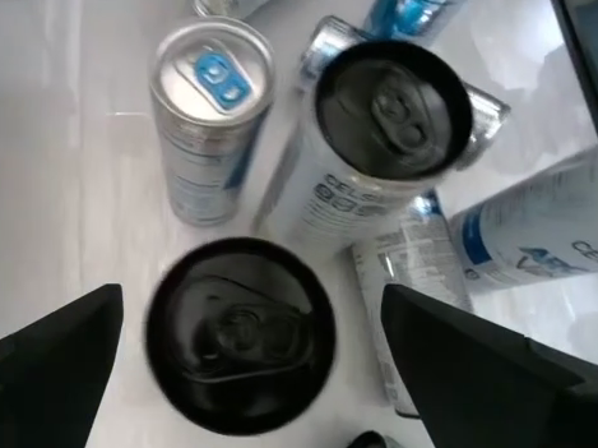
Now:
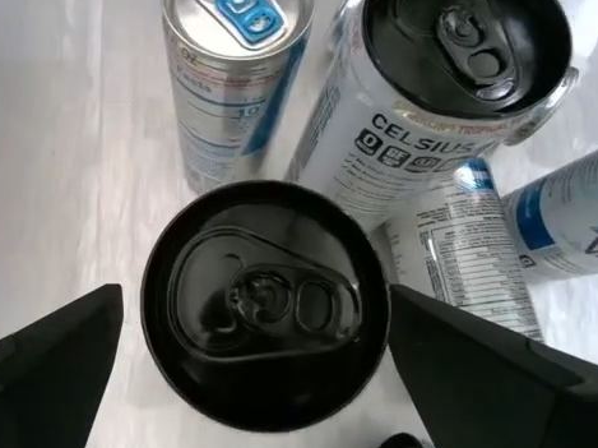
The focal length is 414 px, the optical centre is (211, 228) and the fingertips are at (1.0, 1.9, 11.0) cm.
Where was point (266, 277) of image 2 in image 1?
[242, 314]
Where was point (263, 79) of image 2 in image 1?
[237, 138]
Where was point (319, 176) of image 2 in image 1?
[287, 214]
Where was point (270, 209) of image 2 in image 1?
[245, 259]
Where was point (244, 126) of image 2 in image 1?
[222, 171]
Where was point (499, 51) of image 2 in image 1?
[421, 125]
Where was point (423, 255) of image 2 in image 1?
[382, 274]
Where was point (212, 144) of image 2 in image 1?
[195, 184]
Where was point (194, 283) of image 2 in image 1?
[185, 319]
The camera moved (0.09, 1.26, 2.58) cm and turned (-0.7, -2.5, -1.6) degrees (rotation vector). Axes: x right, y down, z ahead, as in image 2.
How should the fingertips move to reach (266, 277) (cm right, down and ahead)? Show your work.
Match in image 1: (242, 314)
Lens distortion: small
Without the rotation = (242, 314) rotated by (0.7, 2.5, 1.6) degrees = (258, 310)
Parallax in y = 310 − 277 = 33 px
Pixels from centre = 310 − 228 = 82 px
Depth = (focal length × move down − pixels from centre × move ahead) ÷ parallax = (414 × 1.26 − 82 × 2.58) ÷ 33 = (521.64 − 211.56) ÷ 33 = 310.08 ÷ 33 = 9.4 cm
Right of the camera = (x − centre x) × depth ÷ focal length = (266 − 211) × 9.4 ÷ 414 = 1.2 cm
Down from the camera = (y − centre y) × depth ÷ focal length = (277 − 228) × 9.4 ÷ 414 = 1.1 cm
Offset = (right, down, depth) − fingertips = (1.2, 1.1, 9.4) − (1.0, 1.9, 11.0) = (0.2, -0.8, -1.6) cm
Is that point where the fingertips would close? maybe
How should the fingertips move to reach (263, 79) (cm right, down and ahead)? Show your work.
Match in image 1: (237, 138)
Lens distortion: small
Without the rotation = (237, 138) rotated by (0.7, 2.5, 1.6) degrees = (258, 133)
Parallax in y = 133 − 79 = 54 px
Pixels from centre = 133 − 228 = -95 px
Depth = (focal length × move down − pixels from centre × move ahead) ÷ parallax = (414 × 1.26 − (-95) × 2.58) ÷ 54 = (521.64 − (-245.1)) ÷ 54 = 766.74 ÷ 54 = 14.2 cm
Right of the camera = (x − centre x) × depth ÷ focal length = (263 − 211) × 14.2 ÷ 414 = 1.8 cm
Down from the camera = (y − centre y) × depth ÷ focal length = (79 − 228) × 14.2 ÷ 414 = -5.1 cm
Offset = (right, down, depth) − fingertips = (1.8, -5.1, 14.2) − (1.0, 1.9, 11.0) = (0.8, -7.0, 3.2) cm
Is that point where the fingertips would close? no
